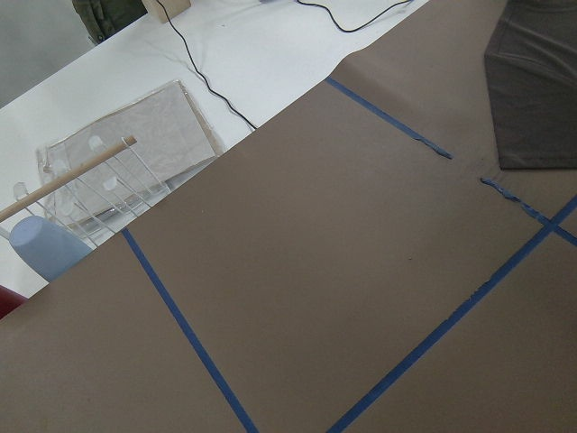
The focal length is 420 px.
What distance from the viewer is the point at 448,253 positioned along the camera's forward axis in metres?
0.493

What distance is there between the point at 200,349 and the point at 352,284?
0.196 m

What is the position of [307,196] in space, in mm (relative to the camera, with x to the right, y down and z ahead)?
(26, -31, 579)

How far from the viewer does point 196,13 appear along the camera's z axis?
3.532ft

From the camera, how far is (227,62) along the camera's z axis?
0.946 metres

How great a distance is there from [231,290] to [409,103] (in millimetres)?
377

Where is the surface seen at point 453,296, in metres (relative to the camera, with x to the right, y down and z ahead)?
(0.182, 0.086, 0.466)

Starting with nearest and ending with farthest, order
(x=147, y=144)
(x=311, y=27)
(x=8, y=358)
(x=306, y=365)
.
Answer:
(x=306, y=365), (x=8, y=358), (x=147, y=144), (x=311, y=27)

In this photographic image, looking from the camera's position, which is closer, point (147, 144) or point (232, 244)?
point (232, 244)

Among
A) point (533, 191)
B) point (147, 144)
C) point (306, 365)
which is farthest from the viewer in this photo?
point (147, 144)

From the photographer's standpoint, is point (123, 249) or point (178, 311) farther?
point (123, 249)

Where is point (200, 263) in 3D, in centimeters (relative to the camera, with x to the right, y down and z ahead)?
(-11.8, 6.0, 56.0)

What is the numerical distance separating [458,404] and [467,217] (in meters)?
0.215

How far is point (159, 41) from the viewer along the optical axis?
1.051 metres

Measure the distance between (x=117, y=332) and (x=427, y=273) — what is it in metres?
0.390

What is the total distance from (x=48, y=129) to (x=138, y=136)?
0.265 meters

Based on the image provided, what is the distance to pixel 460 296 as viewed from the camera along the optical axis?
1.524 ft

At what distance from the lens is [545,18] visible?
65.5cm

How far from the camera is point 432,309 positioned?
46.3 centimetres

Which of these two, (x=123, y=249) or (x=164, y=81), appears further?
(x=164, y=81)

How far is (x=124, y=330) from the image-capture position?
20.97 inches

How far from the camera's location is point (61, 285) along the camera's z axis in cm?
59.0

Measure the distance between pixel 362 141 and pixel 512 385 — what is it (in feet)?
1.175
